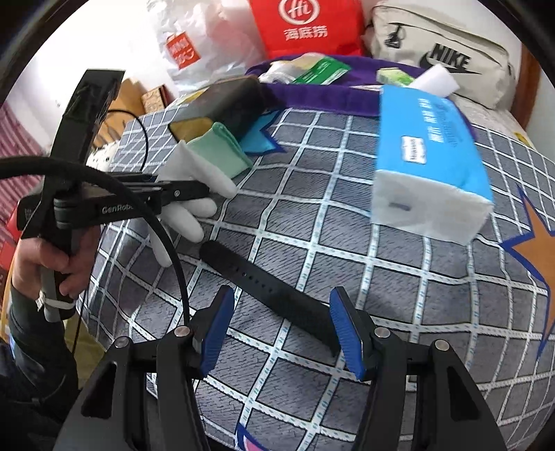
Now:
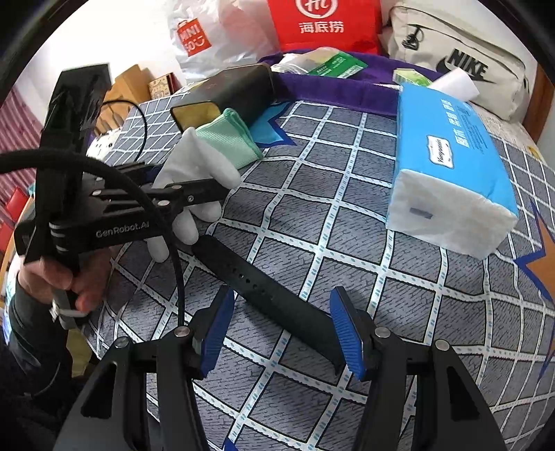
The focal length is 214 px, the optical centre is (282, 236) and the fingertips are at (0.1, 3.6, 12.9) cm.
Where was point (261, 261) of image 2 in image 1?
[261, 260]
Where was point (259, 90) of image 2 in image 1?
[249, 101]
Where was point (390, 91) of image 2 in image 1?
[372, 93]
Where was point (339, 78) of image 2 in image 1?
[323, 85]
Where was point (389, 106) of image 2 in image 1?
[372, 107]
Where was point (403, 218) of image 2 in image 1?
[385, 212]
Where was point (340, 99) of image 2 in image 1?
[326, 105]
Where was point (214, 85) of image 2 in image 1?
[206, 101]
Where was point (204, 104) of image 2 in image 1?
[198, 119]
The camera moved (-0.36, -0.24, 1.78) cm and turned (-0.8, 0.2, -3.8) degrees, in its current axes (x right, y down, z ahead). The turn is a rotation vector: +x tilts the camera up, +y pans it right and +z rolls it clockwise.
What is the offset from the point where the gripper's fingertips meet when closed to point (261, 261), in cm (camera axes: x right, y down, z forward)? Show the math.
Match in image 1: (261, 260)
Lens distortion: small
Corrected for the turn = (261, 260) rotated by (0.8, -0.2, 3.8) degrees = (259, 256)
Shift in y = 256 - 261 = -5 px, too small to triangulate
Depth by eye ≈ 14.1 cm
Right of the camera = (x - centre x) * depth / focal length = (261 - 282) * 14.1 / 214 = -1.4 cm
Down from the camera = (y - centre y) * depth / focal length = (261 - 236) * 14.1 / 214 = 1.6 cm
Offset = (right, down, depth) - fingertips = (-1.4, 1.6, 14.1) - (0.1, 3.6, 12.9) = (-1.5, -2.0, 1.2) cm
Would closing now pinch that exact spot? no
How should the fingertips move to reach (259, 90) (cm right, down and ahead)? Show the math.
Match in image 1: (249, 101)
Lens distortion: too large to triangulate
Depth by eye ≈ 21.6 cm
Right of the camera ≈ -2.8 cm
Down from the camera ≈ -17.8 cm
Offset = (right, down, depth) - fingertips = (-2.8, -17.8, 21.6) - (0.1, 3.6, 12.9) = (-2.9, -21.4, 8.7) cm
Would closing now pinch that exact spot? no
